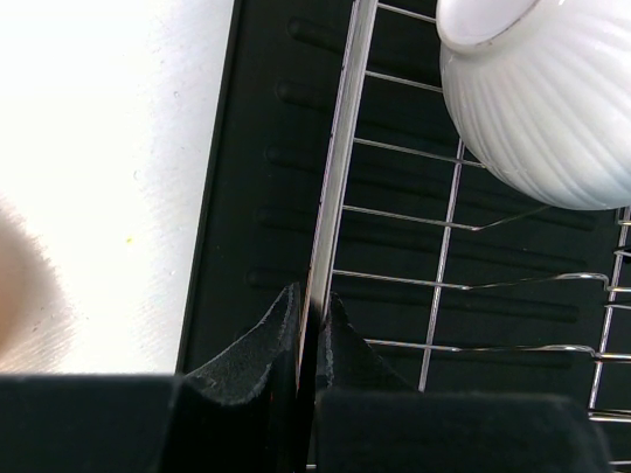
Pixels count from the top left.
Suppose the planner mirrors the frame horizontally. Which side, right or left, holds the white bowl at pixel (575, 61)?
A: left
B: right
A

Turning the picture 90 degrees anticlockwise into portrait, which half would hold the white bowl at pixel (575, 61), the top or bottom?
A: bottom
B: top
B

